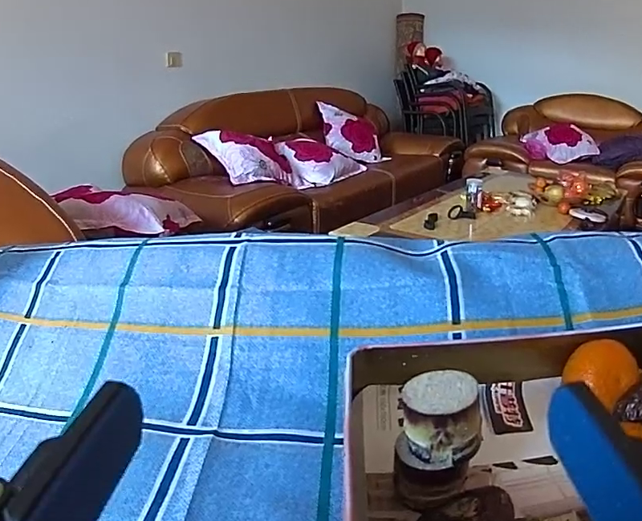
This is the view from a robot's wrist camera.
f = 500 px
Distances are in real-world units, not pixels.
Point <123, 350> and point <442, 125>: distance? About 374.2 centimeters.
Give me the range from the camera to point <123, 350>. About 31.1 centimeters.
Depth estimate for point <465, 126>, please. About 363.6 centimeters.
